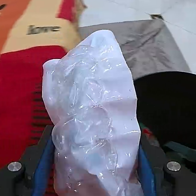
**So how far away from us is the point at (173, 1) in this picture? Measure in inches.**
50.5in

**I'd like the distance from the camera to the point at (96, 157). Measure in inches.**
3.3in

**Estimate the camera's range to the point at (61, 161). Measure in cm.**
9.1cm

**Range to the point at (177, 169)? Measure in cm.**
7.4cm

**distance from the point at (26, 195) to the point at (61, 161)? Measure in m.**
0.029m

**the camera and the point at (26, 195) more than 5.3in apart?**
no

